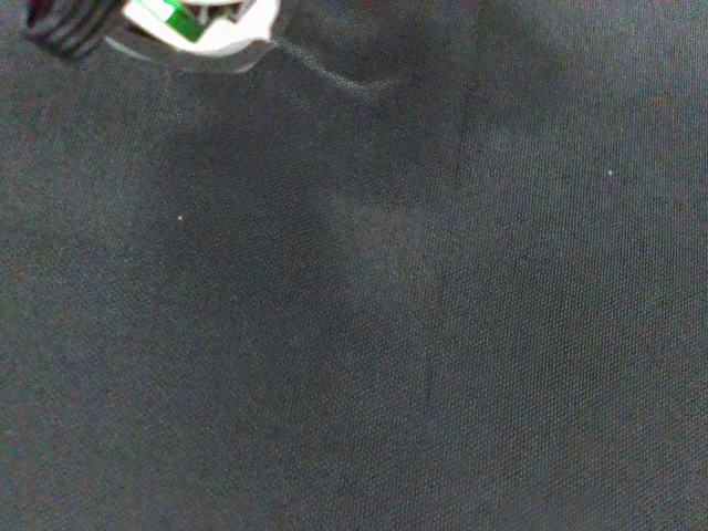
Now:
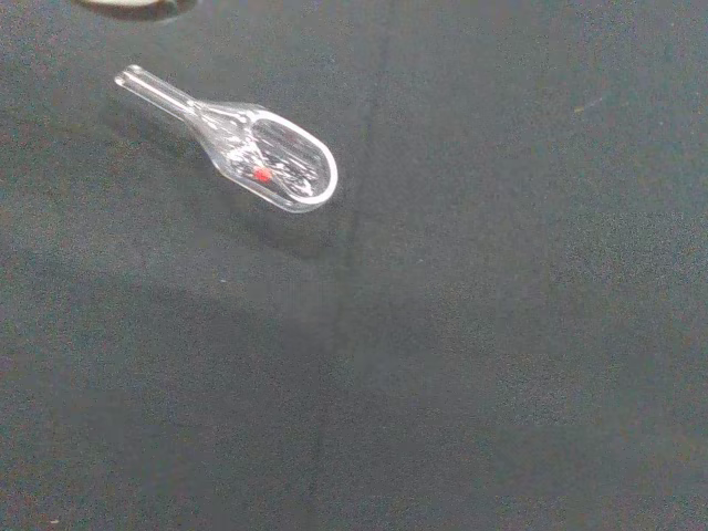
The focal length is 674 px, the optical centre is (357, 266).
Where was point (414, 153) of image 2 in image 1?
out of view
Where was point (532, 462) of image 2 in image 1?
out of view
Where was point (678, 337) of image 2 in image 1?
out of view
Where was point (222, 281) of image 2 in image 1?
[175, 220]
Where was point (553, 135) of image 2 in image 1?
out of view
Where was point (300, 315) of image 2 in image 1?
[346, 294]
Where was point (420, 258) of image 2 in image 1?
[599, 168]
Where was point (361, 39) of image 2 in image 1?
out of view
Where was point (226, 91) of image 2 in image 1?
out of view
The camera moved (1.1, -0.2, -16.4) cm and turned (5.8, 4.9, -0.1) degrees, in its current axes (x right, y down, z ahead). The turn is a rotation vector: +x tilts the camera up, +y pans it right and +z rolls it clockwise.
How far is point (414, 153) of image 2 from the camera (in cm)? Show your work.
Match in image 1: out of view, so can't triangulate
Depth ≈ 35.0 cm
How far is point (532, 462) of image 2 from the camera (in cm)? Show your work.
Match in image 1: out of view, so can't triangulate
Depth ≈ 30.1 cm
